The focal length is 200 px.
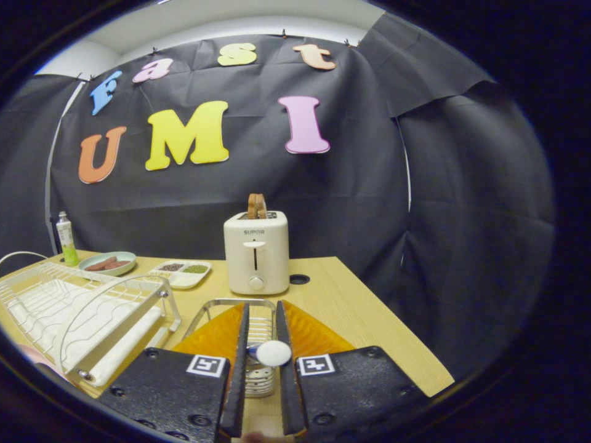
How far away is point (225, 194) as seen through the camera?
0.639 meters

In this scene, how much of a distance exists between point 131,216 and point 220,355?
78.0 cm

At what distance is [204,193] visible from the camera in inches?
24.62

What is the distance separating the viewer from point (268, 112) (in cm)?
64.6

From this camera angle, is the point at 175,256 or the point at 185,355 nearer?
the point at 185,355

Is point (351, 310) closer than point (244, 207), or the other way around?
point (351, 310)

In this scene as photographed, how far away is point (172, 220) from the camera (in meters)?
0.605

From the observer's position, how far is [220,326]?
99mm

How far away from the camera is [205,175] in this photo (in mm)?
623

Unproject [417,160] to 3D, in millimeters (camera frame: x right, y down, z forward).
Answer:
(499, -274, 641)

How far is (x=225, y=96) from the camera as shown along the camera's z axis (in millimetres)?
610

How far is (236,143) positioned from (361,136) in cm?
49.4

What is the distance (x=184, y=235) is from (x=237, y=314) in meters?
0.607

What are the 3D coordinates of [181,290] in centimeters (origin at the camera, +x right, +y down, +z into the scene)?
(-23.3, 16.6, 34.1)

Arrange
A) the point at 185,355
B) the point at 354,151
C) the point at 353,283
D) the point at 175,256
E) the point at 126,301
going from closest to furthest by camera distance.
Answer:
the point at 185,355 < the point at 126,301 < the point at 353,283 < the point at 175,256 < the point at 354,151

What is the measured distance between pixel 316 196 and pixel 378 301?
47.9cm

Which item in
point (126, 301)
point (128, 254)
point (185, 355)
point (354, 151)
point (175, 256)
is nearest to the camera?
point (185, 355)

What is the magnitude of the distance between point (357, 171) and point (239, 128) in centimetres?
47.5

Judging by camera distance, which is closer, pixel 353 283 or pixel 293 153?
pixel 353 283

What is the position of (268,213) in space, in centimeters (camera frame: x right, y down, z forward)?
(-6.3, -2.1, 45.8)

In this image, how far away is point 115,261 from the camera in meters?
0.425

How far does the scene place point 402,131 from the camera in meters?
0.680

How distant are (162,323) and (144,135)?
2.642 ft
